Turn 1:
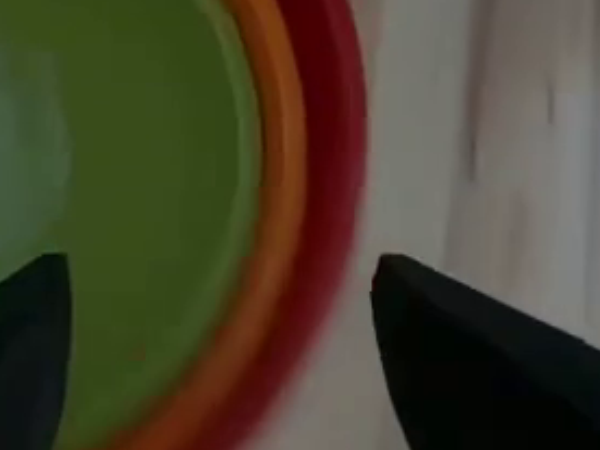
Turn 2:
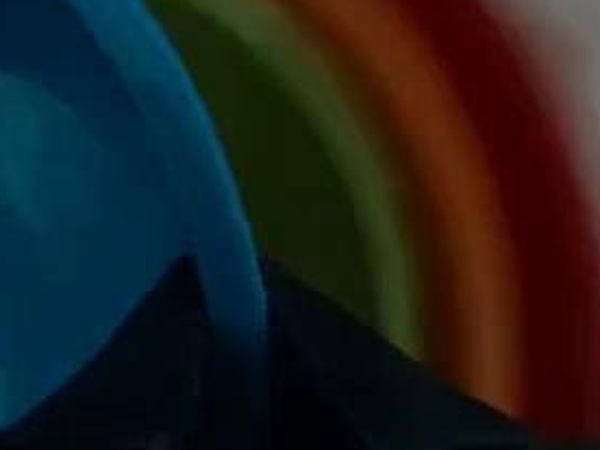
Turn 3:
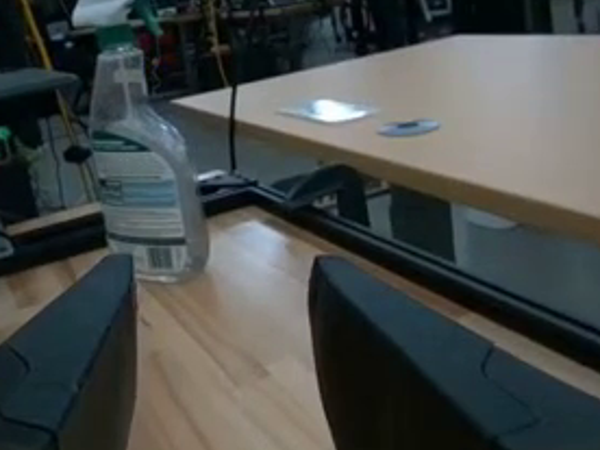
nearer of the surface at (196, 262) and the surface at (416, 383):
surface at (416, 383)
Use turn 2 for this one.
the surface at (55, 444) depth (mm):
34
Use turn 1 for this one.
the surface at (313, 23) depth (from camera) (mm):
214
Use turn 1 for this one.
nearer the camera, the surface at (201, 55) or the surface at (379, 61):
surface at (201, 55)
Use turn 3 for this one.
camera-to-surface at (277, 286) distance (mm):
634
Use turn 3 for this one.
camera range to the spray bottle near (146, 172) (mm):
625
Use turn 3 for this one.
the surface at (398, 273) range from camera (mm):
616
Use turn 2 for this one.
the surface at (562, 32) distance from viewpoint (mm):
309
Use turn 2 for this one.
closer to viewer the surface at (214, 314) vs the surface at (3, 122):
surface at (214, 314)
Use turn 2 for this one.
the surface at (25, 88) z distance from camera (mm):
111
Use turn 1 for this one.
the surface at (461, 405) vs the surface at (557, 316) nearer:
surface at (461, 405)
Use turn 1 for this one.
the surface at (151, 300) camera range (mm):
199
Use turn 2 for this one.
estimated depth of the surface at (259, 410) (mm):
87
